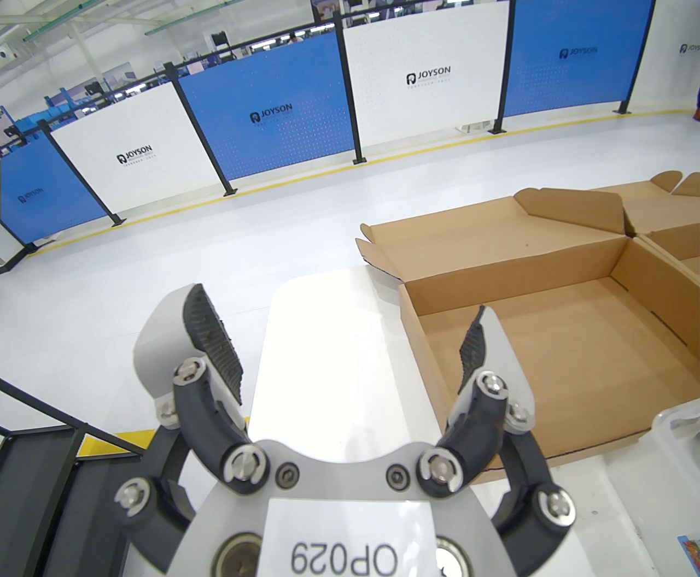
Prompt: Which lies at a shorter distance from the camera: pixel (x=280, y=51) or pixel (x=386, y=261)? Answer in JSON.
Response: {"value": "pixel (x=386, y=261)"}

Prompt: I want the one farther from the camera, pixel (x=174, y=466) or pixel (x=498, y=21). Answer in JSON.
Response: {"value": "pixel (x=498, y=21)"}

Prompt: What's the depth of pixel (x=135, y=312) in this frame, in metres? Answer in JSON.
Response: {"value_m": 1.71}

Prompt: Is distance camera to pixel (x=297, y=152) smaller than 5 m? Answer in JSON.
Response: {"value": true}

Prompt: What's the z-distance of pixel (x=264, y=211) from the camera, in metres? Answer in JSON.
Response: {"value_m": 2.42}

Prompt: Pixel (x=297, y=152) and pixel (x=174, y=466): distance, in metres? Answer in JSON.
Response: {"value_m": 3.20}

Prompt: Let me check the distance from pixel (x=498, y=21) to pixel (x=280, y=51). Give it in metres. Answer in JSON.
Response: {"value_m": 1.99}

